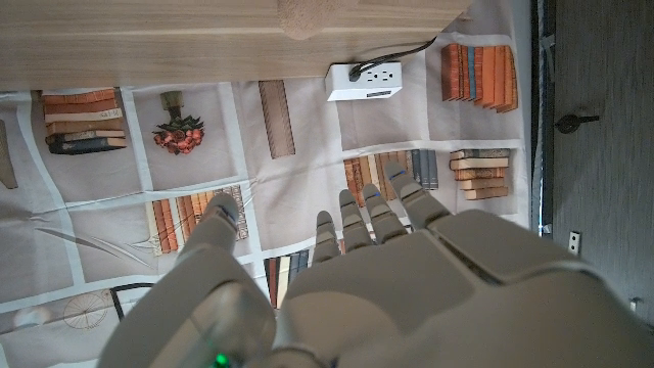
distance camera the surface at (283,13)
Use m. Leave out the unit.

0.220

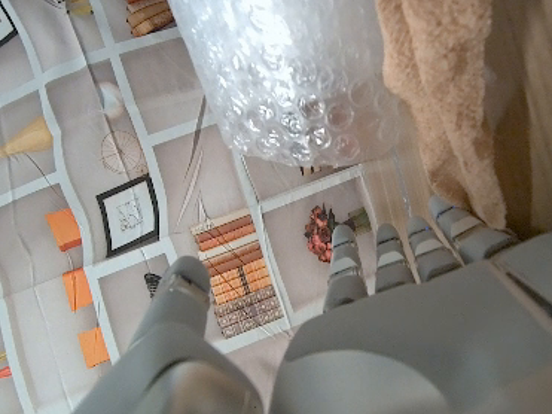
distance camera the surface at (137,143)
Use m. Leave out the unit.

0.637

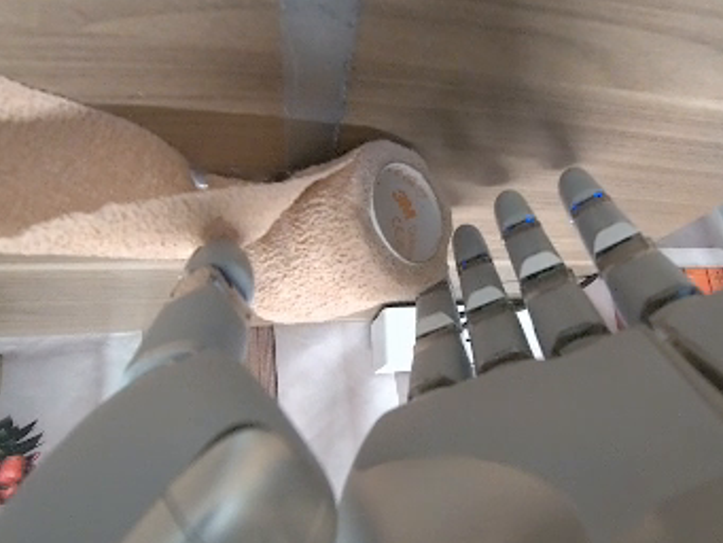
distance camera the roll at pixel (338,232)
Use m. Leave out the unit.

0.149

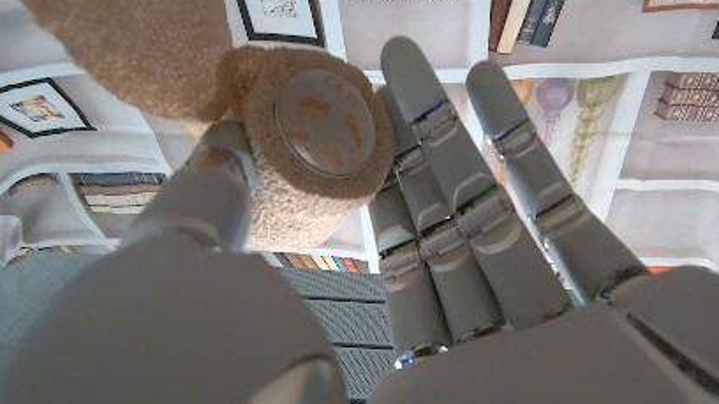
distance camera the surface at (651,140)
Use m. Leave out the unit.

0.501

